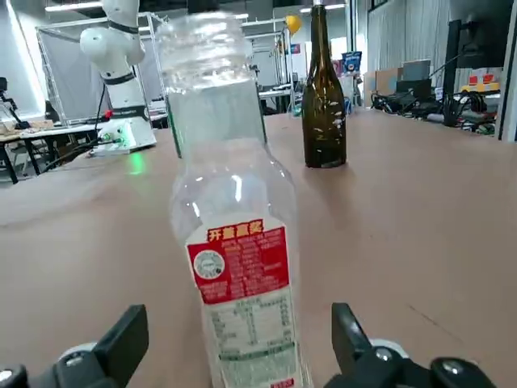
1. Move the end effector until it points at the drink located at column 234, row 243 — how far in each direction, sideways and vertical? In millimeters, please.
Slide 1mm to the left and 38mm up.
